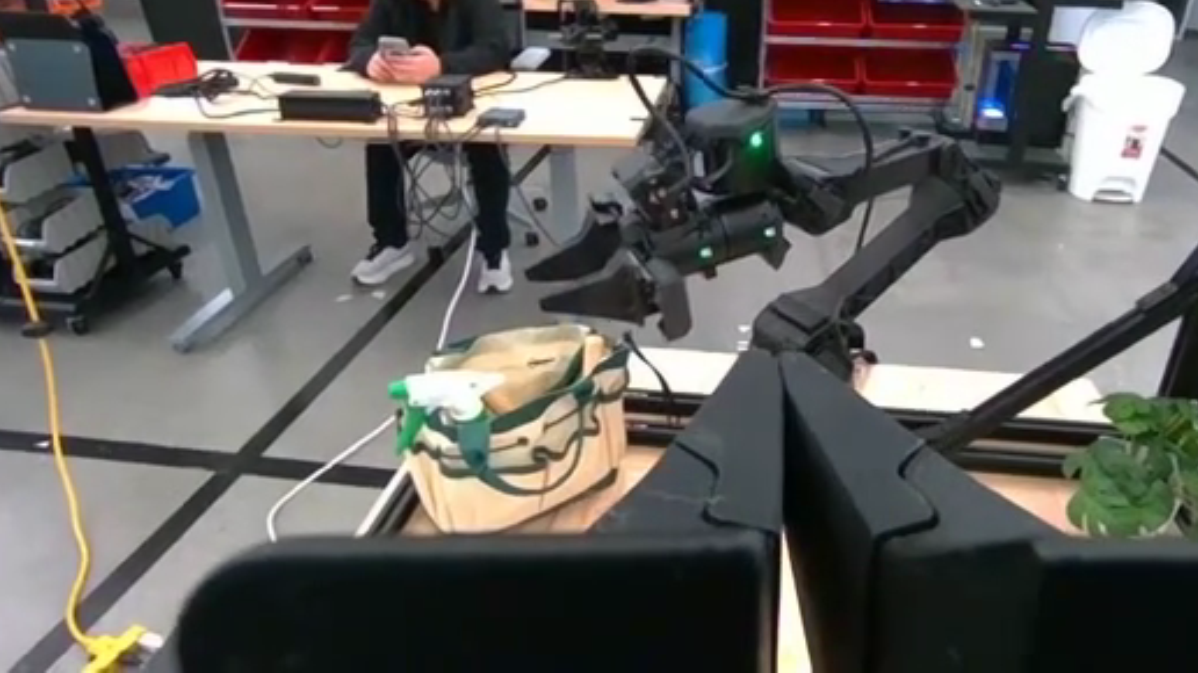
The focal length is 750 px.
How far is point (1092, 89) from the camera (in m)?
3.514
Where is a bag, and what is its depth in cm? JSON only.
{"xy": [504, 465], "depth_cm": 62.4}
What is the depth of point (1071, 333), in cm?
266.8
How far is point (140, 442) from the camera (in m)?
2.041
